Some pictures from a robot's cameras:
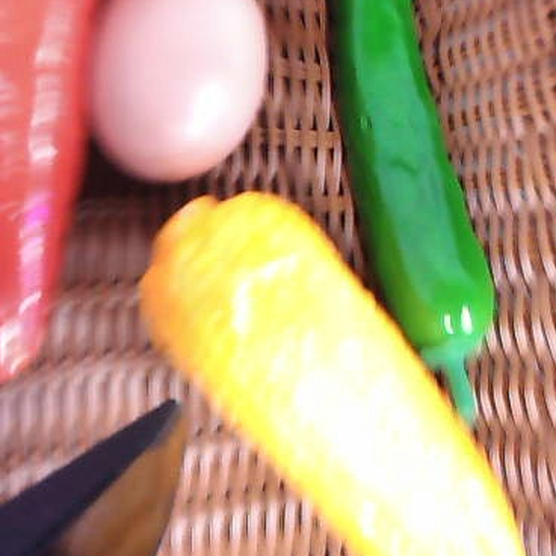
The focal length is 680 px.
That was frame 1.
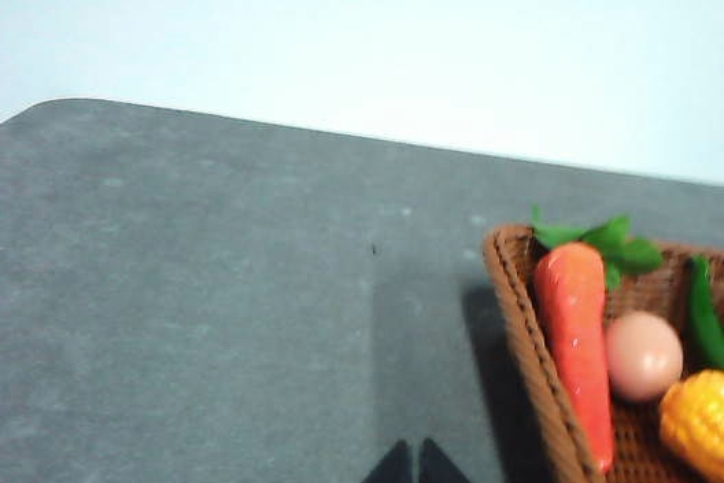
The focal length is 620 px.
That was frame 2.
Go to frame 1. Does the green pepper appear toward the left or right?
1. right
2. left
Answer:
1.
